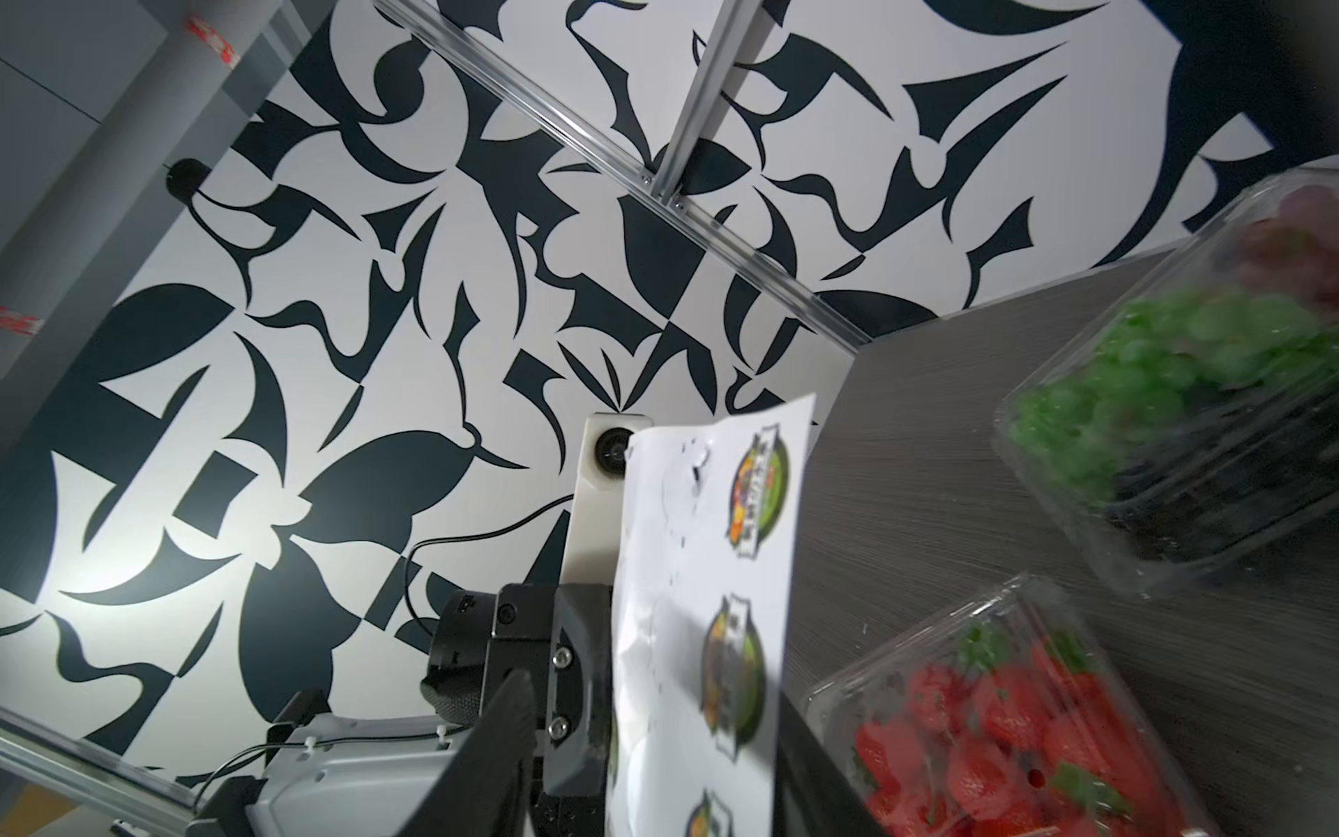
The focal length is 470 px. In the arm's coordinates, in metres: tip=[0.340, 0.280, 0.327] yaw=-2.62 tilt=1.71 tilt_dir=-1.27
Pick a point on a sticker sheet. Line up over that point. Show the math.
Sticker sheet: pixel (727, 591)
Going straight down, the gripper lands: below the image
Error right in the image ≈ 0.033 m
Error up in the image ≈ -0.020 m, after correcting for the viewing angle (in raw pixels, the point is above the landing spot)
Image right, in the arm's axes = (cos(yaw), sin(yaw)) = (cos(-2.62), sin(-2.62)) = (-0.867, -0.498)
Image up, in the arm's axes = (-sin(yaw), cos(yaw)) = (0.498, -0.867)
Move = error right × image right + error up × image up = 0.033 × (-0.867, -0.498) + (-0.020) × (0.498, -0.867) = (-0.039, 0.001) m
Goal = tip + move = (0.340, 0.280) + (-0.039, 0.001) = (0.301, 0.281) m
Distance to move = √((-0.039)² + 0.001²) = 0.039 m
Already lined up (within 0.02 m)? 0.039 ≥ 0.02, so no
